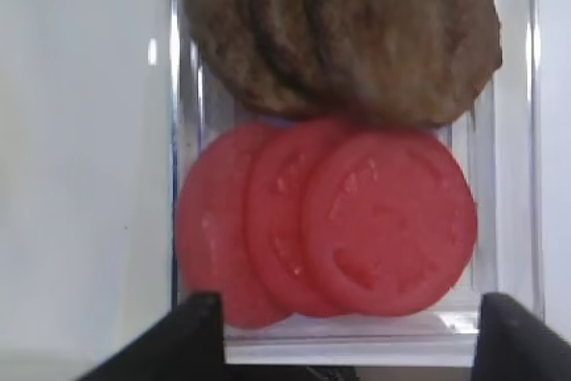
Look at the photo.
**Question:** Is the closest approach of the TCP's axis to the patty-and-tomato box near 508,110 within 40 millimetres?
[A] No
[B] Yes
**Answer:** A

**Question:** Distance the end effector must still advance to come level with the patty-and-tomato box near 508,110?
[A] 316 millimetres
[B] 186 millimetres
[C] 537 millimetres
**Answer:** B

